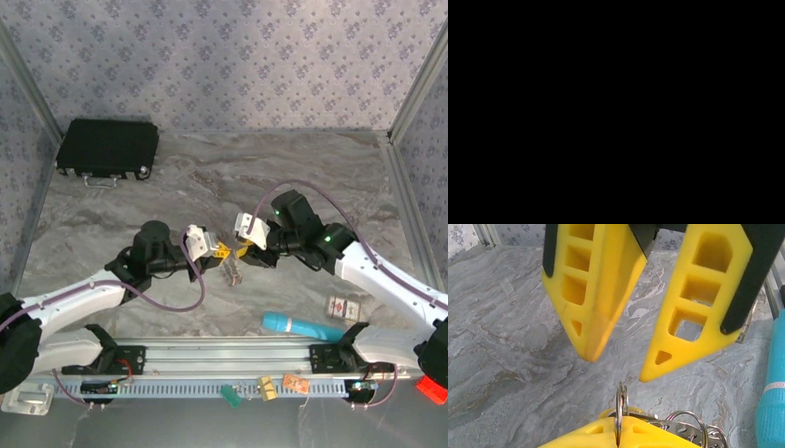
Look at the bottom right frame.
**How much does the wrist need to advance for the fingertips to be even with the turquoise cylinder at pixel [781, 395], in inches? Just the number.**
5

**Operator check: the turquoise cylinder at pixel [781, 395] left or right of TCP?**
right

